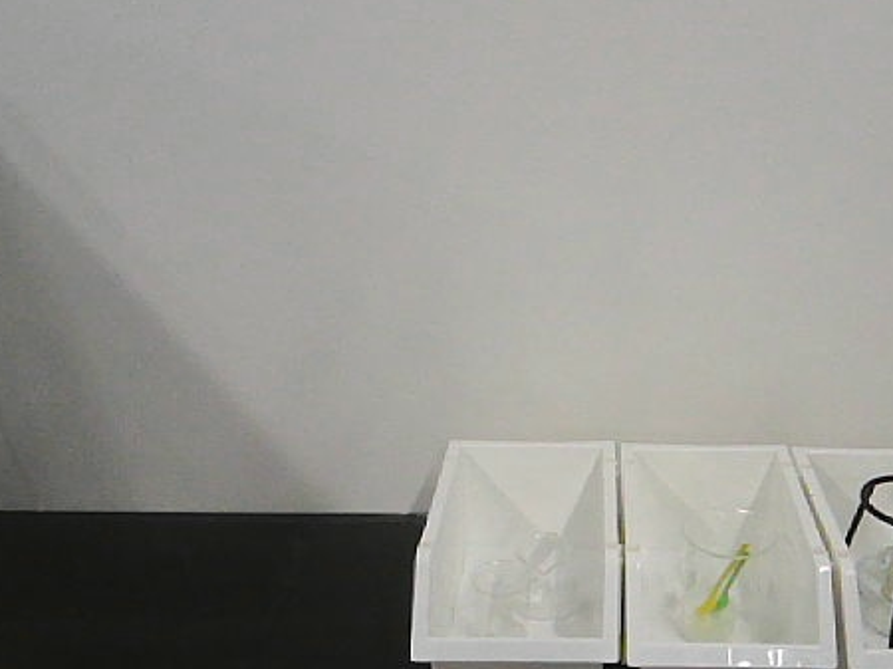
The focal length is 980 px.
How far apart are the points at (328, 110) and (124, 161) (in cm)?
19.2
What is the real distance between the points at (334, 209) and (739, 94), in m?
0.371
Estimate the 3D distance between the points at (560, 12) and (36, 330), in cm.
57.4
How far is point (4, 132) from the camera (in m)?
0.851
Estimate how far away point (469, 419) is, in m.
0.961
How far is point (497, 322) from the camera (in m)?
0.918
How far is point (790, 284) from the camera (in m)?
0.897
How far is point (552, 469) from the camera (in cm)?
90.5
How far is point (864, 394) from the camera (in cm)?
94.1
